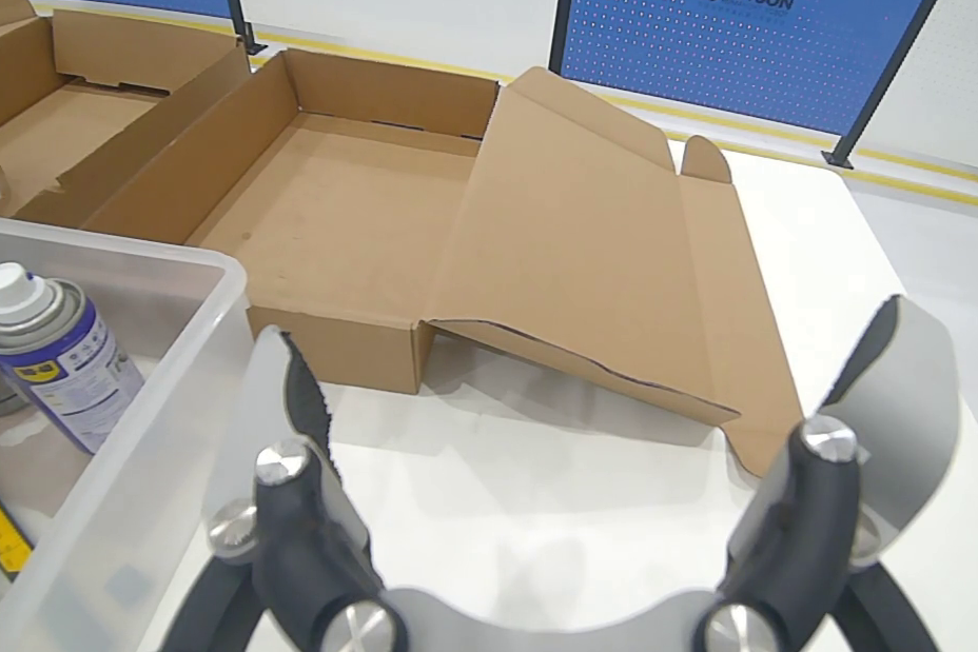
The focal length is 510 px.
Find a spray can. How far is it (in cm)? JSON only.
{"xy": [43, 331], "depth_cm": 19.9}
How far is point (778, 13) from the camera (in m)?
2.093
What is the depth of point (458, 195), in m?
0.460
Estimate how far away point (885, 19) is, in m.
2.050
